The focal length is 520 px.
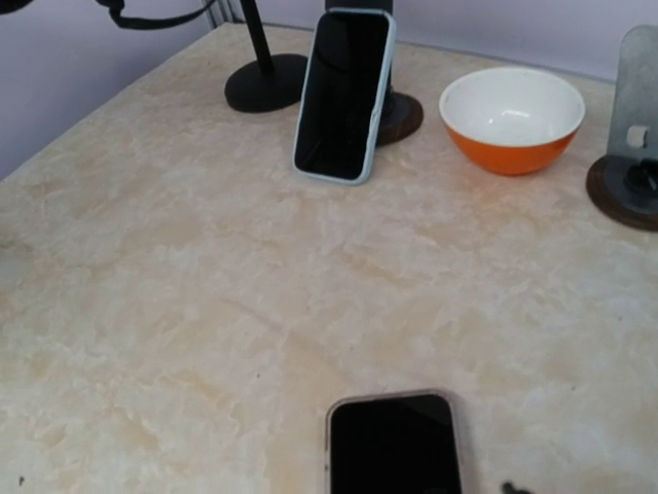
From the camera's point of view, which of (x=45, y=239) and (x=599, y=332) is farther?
(x=45, y=239)

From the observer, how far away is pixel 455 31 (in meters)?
0.605

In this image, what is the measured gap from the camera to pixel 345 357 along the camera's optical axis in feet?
1.101

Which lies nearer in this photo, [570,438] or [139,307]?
[570,438]

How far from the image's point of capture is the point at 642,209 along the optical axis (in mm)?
358

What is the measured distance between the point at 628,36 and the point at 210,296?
1.175 ft

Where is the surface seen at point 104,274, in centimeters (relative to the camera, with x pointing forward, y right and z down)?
(43.8, -19.2, 2.4)

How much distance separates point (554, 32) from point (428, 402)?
44.7 centimetres

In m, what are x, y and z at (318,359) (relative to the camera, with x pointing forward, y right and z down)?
(0.339, -0.004, 0.074)

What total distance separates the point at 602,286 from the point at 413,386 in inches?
5.83

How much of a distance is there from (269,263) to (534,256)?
7.81 inches

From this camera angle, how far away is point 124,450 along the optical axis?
0.316 meters

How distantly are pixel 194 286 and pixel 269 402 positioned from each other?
0.414ft

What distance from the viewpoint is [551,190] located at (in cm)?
40.2

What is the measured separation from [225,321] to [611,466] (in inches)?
10.54

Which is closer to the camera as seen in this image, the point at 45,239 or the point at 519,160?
the point at 519,160

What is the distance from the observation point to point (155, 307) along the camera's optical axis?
15.71 inches

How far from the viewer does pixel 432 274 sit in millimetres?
369

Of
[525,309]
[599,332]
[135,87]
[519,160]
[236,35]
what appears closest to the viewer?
[599,332]

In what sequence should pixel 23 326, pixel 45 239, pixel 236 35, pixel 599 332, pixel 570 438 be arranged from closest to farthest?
pixel 570 438 → pixel 599 332 → pixel 23 326 → pixel 45 239 → pixel 236 35

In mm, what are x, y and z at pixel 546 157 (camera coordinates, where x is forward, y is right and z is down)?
(380, 170, -68)

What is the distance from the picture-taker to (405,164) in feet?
1.507

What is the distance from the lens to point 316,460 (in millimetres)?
291
